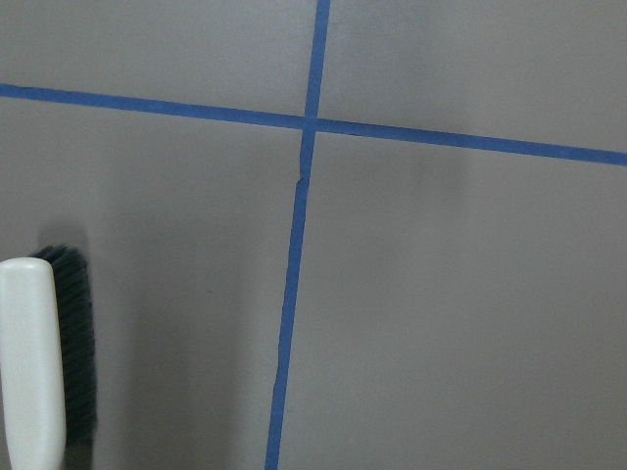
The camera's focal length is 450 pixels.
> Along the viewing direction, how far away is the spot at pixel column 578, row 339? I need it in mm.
355 millimeters
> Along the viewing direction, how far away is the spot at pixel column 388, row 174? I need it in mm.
352 millimeters
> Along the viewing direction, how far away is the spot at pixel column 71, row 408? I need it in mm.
352 millimeters
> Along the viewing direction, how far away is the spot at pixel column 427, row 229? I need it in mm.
353 millimeters
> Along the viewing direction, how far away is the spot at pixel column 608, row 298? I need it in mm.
355 millimeters
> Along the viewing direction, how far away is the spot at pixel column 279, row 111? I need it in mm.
351 millimeters
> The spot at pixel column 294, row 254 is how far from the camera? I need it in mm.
353 millimeters
